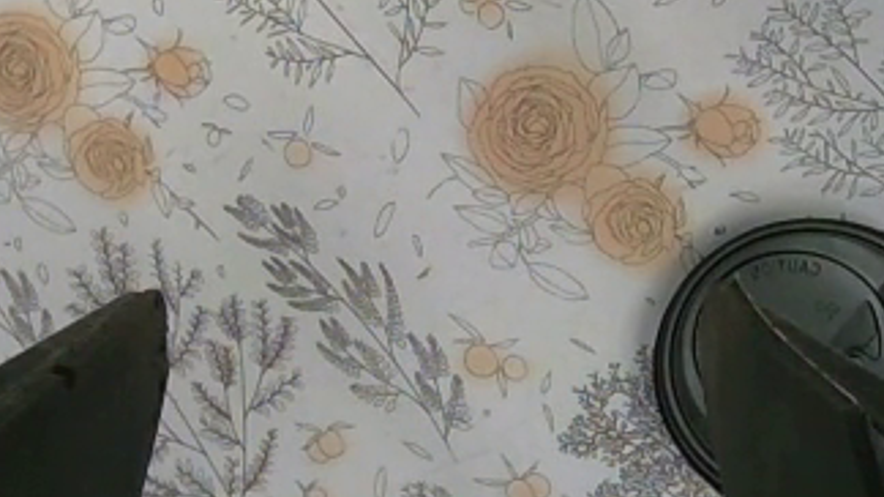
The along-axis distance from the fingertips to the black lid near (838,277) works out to 10.3 centimeters.
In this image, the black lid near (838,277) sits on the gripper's right.
